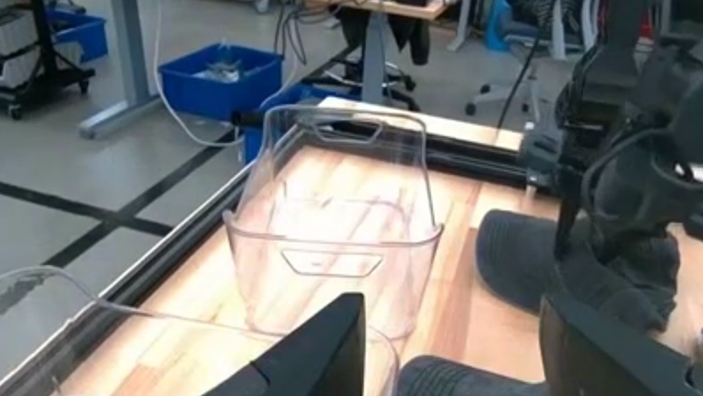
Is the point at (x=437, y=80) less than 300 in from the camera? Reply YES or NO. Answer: YES
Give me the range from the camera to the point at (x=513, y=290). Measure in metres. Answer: 0.529 m
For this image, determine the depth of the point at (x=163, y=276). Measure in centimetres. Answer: 53.2 cm
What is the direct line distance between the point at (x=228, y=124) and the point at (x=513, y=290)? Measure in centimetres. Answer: 258.5 cm
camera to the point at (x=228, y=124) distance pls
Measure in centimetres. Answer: 295.8 cm
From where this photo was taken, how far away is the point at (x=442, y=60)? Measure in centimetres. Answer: 399.0 cm
